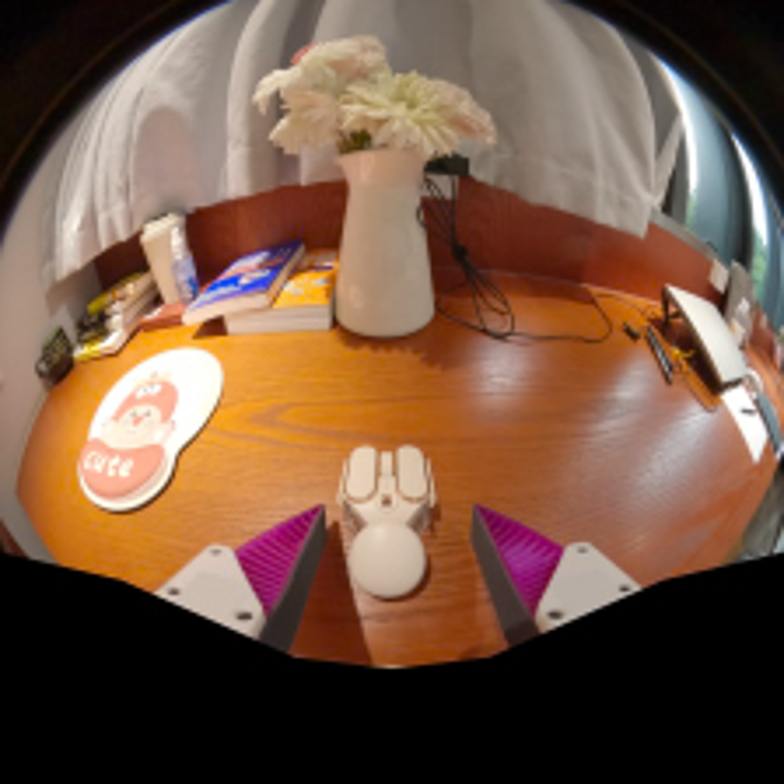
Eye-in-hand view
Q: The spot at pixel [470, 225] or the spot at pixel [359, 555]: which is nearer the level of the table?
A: the spot at pixel [359, 555]
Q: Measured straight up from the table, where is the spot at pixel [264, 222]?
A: approximately 110 millimetres
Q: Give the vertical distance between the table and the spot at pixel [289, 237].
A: approximately 73 millimetres
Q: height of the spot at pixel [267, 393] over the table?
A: approximately 0 millimetres
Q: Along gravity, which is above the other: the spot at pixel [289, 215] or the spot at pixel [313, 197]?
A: the spot at pixel [313, 197]
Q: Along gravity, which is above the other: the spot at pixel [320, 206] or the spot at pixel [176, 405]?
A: the spot at pixel [320, 206]
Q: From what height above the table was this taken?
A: approximately 209 millimetres
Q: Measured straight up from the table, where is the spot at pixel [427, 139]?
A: approximately 227 millimetres
